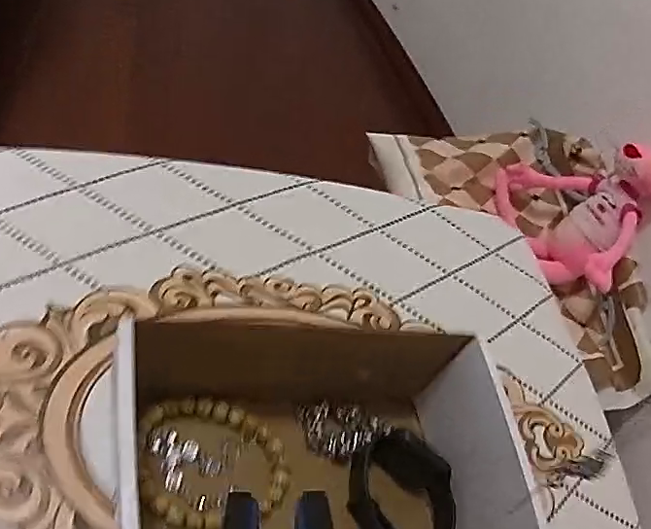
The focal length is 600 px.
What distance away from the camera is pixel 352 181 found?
4.240 ft

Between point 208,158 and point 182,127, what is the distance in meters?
0.105

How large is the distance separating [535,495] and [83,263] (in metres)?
0.275

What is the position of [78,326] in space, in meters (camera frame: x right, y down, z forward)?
(-0.133, 0.031, 0.301)

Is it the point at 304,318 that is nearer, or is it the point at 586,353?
the point at 304,318

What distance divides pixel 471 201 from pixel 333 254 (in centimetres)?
57.6

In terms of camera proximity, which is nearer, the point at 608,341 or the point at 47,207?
the point at 47,207

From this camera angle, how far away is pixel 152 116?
47.52 inches

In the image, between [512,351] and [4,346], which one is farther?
[512,351]

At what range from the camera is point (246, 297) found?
35.6 cm

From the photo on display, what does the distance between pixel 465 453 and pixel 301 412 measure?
90 mm

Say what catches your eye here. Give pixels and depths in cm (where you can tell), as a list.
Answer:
- wooden bead bracelet [274, 461]
- white cardboard box [497, 412]: 27.7 cm
- black band [405, 500]

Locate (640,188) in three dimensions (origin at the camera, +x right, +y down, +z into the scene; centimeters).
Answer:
(47.2, -12.8, 80.3)

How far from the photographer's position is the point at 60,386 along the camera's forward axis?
0.275 meters

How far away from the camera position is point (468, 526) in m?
0.279

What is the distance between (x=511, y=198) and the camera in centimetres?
95.7

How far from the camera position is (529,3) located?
1.139 meters

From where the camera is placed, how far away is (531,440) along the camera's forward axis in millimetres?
364
